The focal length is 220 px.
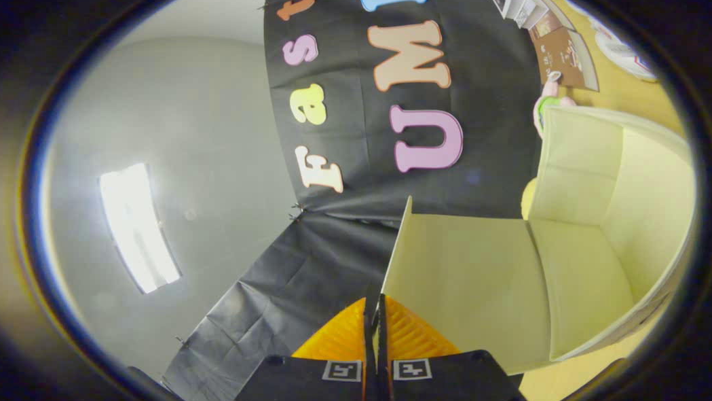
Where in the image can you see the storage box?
(616, 183)

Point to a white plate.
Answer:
(623, 54)

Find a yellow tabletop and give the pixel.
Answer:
(623, 94)

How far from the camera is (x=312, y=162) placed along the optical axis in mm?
1194

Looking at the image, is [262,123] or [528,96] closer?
[528,96]

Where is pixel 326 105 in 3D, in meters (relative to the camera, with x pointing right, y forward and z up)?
(-0.151, 0.966, 0.520)

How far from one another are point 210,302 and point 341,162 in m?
1.38

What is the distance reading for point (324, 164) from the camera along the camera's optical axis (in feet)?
3.83

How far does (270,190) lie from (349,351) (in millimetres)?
1470

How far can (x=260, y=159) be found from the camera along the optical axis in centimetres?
131.5

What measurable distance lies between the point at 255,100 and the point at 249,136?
267 millimetres

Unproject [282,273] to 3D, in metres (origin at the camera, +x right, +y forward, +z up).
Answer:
(-0.372, 1.002, -0.404)

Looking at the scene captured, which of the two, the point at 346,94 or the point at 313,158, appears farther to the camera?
the point at 313,158

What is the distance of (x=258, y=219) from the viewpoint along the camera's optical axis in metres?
1.44

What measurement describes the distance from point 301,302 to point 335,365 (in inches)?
36.22

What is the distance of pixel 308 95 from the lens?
97.4 centimetres

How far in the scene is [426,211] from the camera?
1044 mm

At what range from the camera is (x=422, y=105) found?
0.79 meters

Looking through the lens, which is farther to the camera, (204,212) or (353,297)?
(204,212)

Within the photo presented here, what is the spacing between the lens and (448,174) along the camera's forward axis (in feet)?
2.95
